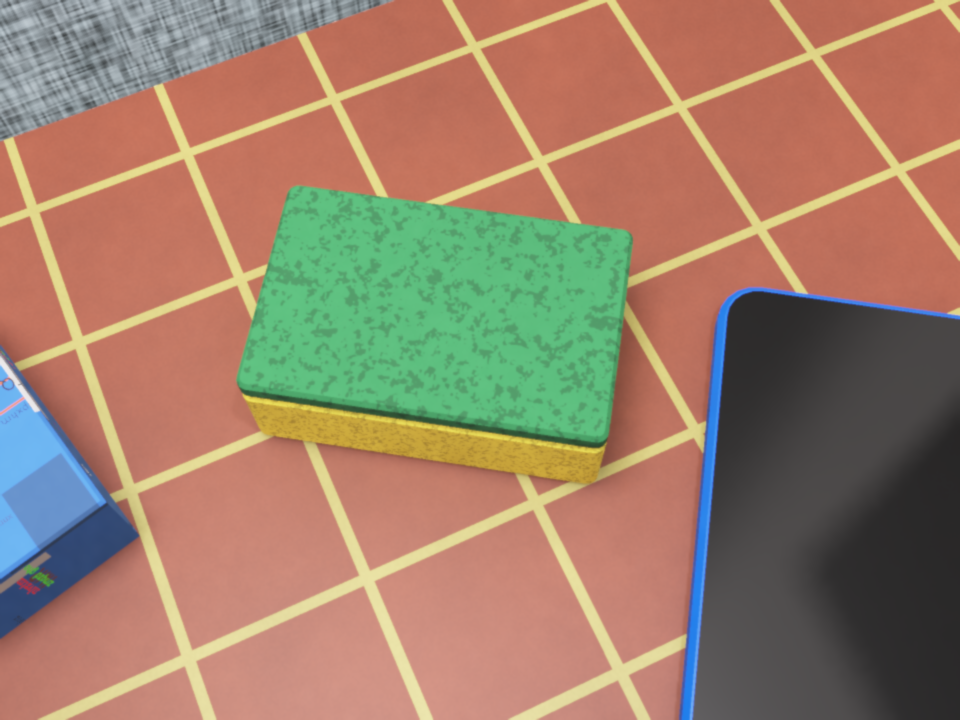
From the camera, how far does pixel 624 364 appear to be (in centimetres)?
29.7

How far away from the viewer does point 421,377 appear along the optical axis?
0.261 meters

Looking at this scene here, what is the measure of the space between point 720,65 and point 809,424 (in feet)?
0.384

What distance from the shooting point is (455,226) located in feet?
0.912

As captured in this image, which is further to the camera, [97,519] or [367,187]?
[367,187]

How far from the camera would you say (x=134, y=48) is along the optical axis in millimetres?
555

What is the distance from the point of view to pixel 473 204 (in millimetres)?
318

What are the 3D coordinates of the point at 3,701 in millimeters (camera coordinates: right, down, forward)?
(-109, 78, 263)

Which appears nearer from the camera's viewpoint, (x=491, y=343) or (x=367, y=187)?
(x=491, y=343)

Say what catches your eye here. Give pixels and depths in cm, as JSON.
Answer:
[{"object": "sponge", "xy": [439, 333], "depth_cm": 26.6}]

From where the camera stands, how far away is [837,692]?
255mm

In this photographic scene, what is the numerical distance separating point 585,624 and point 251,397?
0.095 meters

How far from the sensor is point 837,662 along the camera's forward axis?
25.7 centimetres

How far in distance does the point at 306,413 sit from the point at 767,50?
178 millimetres

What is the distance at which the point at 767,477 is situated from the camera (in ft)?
0.904

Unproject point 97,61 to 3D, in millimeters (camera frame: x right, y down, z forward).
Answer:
(-184, -143, 552)

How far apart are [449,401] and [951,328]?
13.2cm

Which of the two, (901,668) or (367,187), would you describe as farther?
(367,187)
